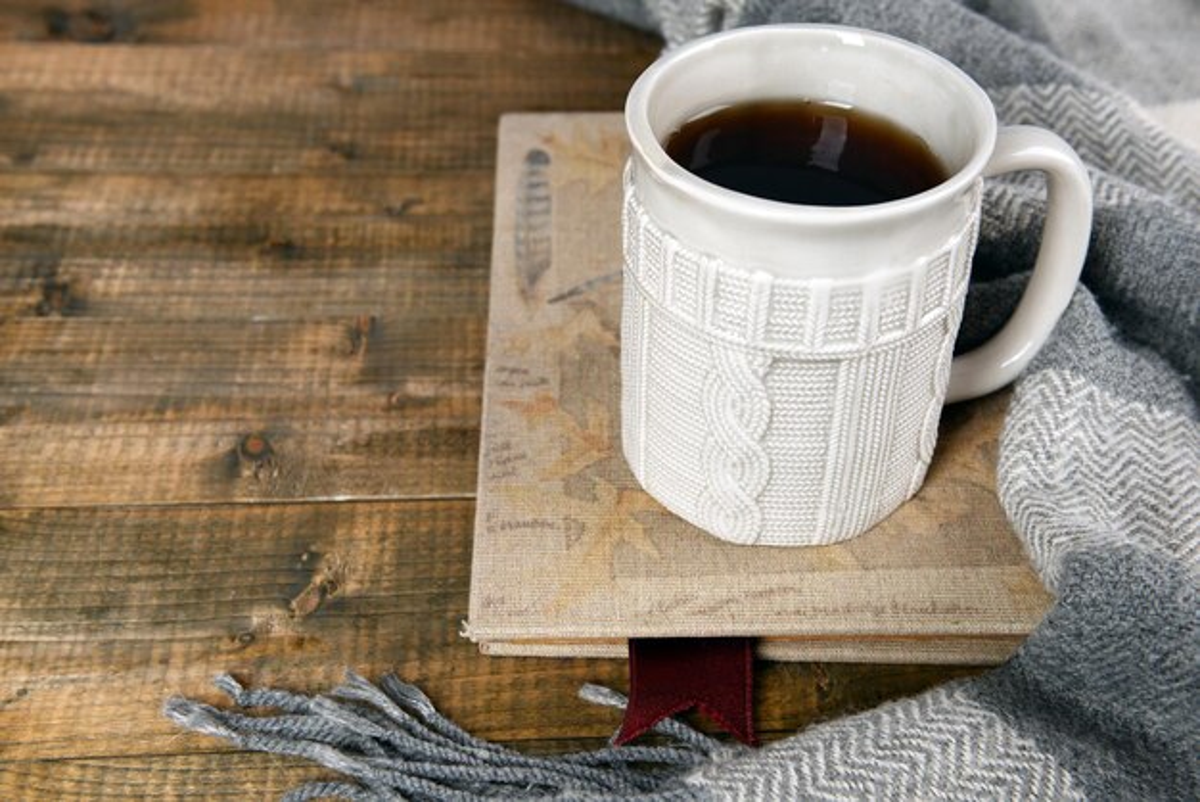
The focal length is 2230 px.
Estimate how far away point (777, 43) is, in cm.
55.3
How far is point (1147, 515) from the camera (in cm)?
55.8
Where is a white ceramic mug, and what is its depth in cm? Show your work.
Pixel: (817, 290)
Endpoints: (717, 536), (913, 45)
Apparent size = √((913 − 717)² + (536 − 45)²) = 529 px
Real size ≈ 12.6 cm
Distance from the camera = focal length × real size / apparent size = 2230 × 12.6 / 529 = 53.1 cm
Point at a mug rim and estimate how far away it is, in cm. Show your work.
Pixel: (783, 208)
Endpoints: (625, 123), (993, 146)
Apparent size = √((993 − 625)² + (146 − 123)²) = 369 px
Real size ≈ 8.3 cm
Distance from the camera = focal length × real size / apparent size = 2230 × 8.3 / 369 = 50.2 cm
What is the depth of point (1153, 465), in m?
0.57
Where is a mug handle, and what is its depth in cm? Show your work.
Pixel: (1045, 267)
Endpoints: (999, 388), (1062, 141)
Apparent size = √((1062 − 999)² + (388 − 141)²) = 255 px
Real size ≈ 6.5 cm
Distance from the camera = focal length × real size / apparent size = 2230 × 6.5 / 255 = 56.8 cm
